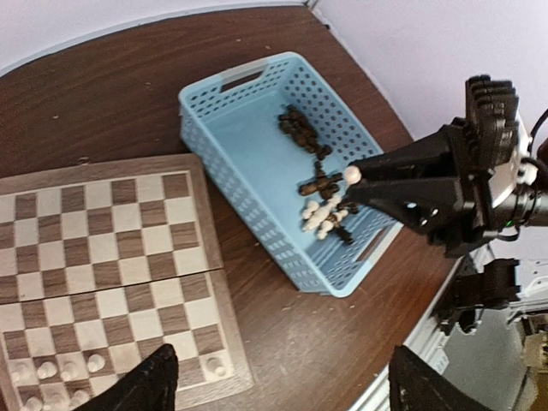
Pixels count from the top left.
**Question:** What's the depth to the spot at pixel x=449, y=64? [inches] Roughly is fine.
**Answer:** 19 in.

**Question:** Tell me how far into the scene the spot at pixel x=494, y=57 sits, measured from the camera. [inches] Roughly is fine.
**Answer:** 16 in.

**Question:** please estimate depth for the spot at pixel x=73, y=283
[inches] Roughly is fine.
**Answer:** 9 in.

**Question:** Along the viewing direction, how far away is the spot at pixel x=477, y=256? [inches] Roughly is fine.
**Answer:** 23 in.

